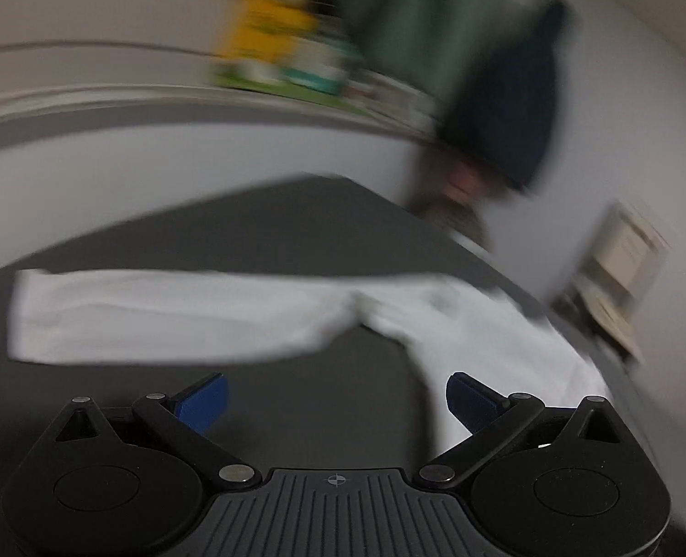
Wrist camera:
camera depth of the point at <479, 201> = 1633 millimeters
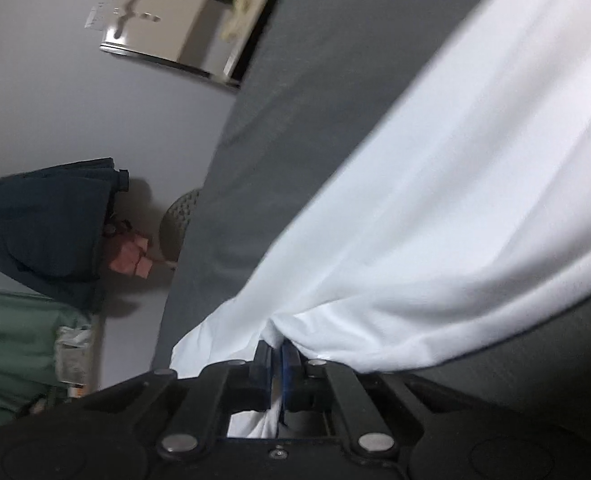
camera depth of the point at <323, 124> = 171 millimeters
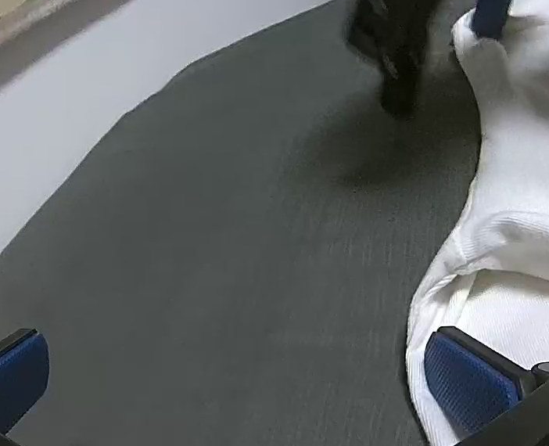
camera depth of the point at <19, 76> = 454 millimeters
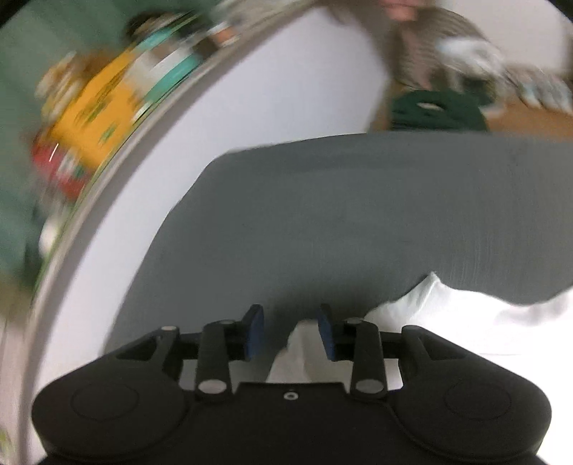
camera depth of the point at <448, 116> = 530 millimeters
